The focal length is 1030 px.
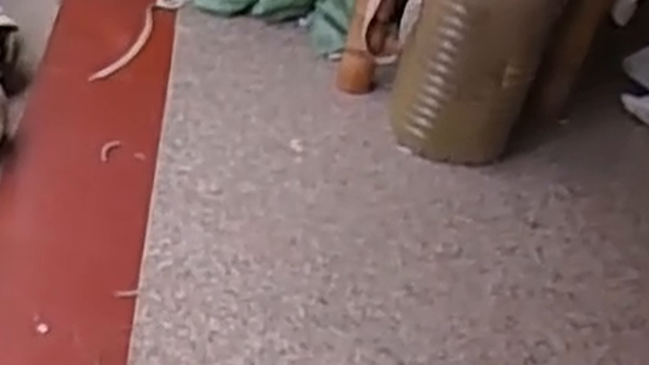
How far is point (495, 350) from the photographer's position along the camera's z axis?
1.325 meters

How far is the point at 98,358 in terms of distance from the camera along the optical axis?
1171mm

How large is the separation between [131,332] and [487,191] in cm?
63.1

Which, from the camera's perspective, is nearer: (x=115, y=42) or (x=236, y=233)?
(x=236, y=233)

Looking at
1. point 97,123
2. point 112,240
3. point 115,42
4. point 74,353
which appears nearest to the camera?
point 74,353

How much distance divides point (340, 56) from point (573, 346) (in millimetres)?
653

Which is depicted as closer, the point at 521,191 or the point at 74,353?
the point at 74,353

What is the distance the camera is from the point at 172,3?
6.104 ft

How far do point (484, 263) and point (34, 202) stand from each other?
620 mm

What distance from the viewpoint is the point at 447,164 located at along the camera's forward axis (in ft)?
5.357

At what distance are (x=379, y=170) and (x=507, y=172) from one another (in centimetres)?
21.0

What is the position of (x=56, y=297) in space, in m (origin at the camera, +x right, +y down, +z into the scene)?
(-0.327, 0.141, 1.233)

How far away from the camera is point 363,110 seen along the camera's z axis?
5.579 ft

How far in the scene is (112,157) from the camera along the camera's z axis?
4.787ft

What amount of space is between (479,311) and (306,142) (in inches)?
15.35

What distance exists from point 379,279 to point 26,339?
1.585 feet

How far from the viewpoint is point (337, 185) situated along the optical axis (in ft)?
5.039

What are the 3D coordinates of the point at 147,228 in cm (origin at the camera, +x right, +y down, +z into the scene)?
(-23.5, 6.1, 136.3)

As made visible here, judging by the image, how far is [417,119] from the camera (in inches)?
64.90

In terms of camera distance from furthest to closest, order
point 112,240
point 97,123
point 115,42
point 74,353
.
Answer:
point 115,42
point 97,123
point 112,240
point 74,353

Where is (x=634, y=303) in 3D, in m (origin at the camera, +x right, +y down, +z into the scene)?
(0.410, 0.163, 1.444)

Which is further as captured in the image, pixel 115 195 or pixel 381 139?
pixel 381 139

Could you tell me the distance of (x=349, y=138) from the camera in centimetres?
163.1
